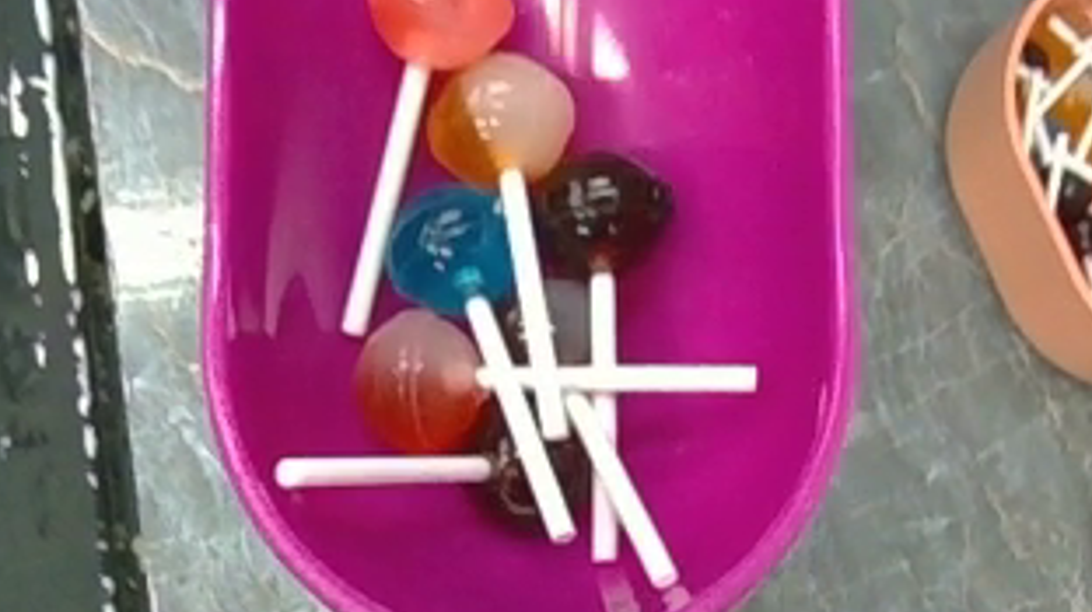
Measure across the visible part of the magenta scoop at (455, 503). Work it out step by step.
Physical size ~ 4.9 cm
Endpoints: (246, 503), (813, 503)
Apparent size = 813 - 246 = 567 px
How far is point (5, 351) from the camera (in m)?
0.340
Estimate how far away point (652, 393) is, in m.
0.154
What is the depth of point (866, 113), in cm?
38.1
